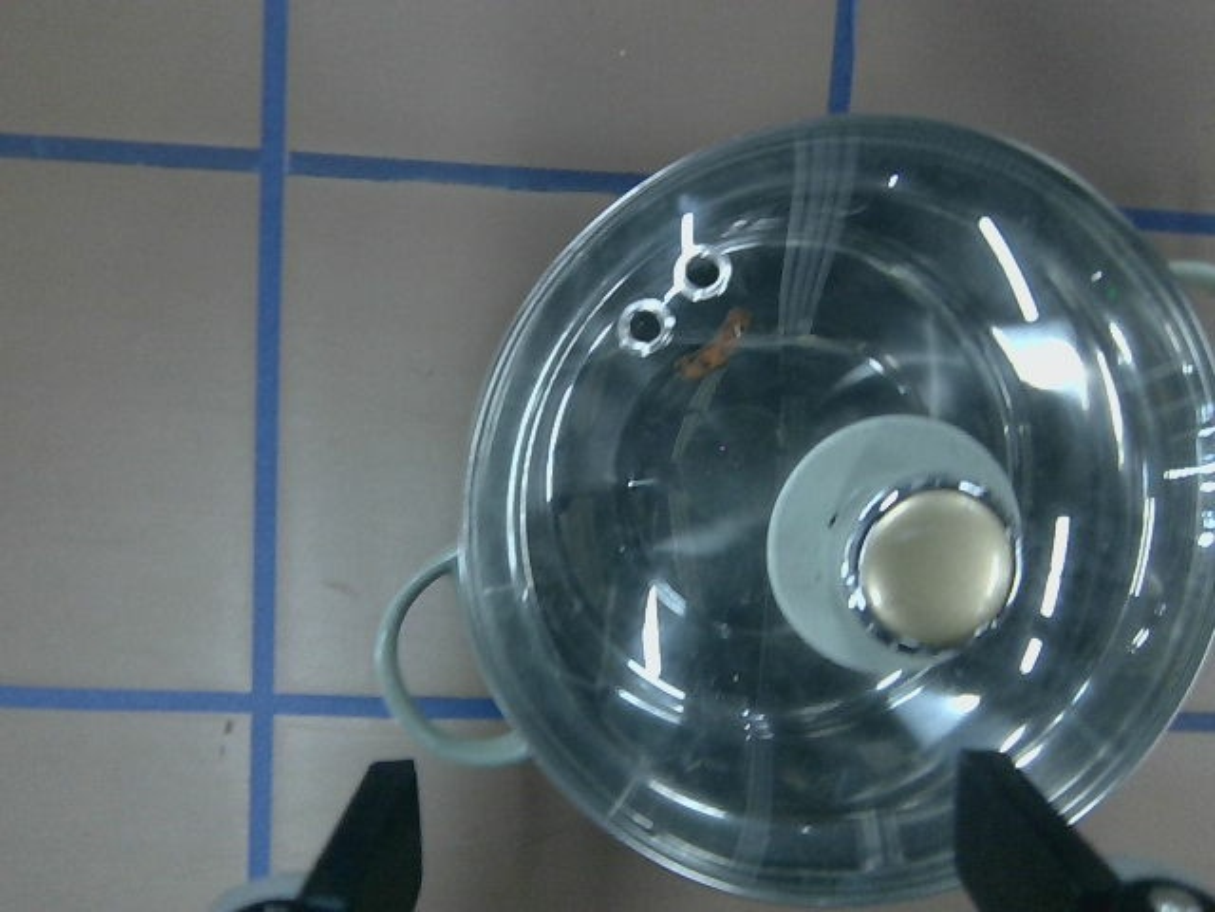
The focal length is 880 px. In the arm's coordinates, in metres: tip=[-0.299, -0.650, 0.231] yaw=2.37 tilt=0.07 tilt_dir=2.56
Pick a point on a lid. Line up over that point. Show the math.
Lid: pixel (841, 502)
Spot straight below the gripper: (613, 560)
Offset right in the picture: about 0.053 m
Offset up in the picture: about 0.039 m
Picture right, in the arm's axes = (cos(yaw), sin(yaw)) = (cos(2.37), sin(2.37)) = (-0.717, 0.697)
Picture up, in the arm's axes = (-sin(yaw), cos(yaw)) = (-0.697, -0.717)
Move = offset right * picture right + offset up * picture up = 0.053 * (-0.717, 0.697) + 0.039 * (-0.697, -0.717) = (-0.065, 0.009) m
New position = tip + move = (-0.299, -0.650) + (-0.065, 0.009) = (-0.364, -0.641) m
Distance to move = sqrt((-0.065)^2 + 0.009^2) = 0.066 m
Already lined up (within 0.02 m)? 0.066 >= 0.02, so no
